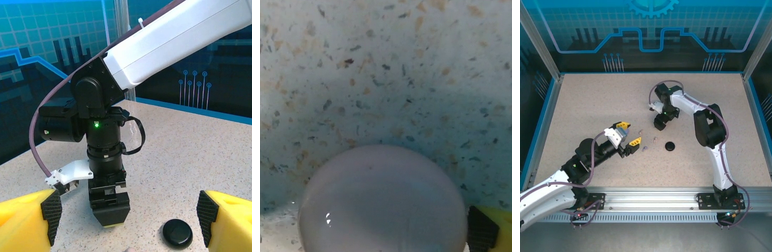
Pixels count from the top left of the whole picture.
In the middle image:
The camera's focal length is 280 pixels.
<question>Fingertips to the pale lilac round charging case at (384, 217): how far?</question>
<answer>Approximately 19 mm</answer>
